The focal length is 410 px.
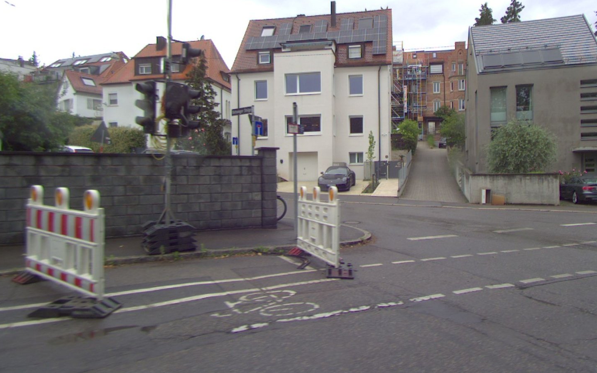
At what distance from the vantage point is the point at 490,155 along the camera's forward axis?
2438cm

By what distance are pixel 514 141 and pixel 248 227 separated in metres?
18.8

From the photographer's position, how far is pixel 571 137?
991 inches

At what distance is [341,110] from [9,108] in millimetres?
21843

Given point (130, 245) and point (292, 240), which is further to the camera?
point (292, 240)

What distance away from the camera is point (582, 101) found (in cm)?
2489

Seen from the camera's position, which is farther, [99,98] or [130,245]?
[99,98]

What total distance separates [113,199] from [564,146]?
27032 millimetres

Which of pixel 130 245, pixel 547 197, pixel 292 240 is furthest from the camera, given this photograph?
pixel 547 197

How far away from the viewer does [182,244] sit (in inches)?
299

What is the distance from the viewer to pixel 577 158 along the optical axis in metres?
25.2

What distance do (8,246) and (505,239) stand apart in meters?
10.1

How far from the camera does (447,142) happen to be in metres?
41.5

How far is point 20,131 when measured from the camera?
14.5 meters

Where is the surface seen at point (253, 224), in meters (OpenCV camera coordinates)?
(-1.08, 0.89, 10.21)

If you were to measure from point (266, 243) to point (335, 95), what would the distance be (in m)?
25.0

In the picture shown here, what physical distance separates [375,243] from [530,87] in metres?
23.4

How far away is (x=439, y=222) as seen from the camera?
11885 millimetres

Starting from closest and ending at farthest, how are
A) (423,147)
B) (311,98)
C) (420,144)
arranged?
(311,98) → (423,147) → (420,144)

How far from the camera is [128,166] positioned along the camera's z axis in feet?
29.4

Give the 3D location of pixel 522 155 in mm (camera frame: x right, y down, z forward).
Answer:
(13023, -1720, 22724)

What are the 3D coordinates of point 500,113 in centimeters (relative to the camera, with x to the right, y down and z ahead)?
(1384, -480, 2693)
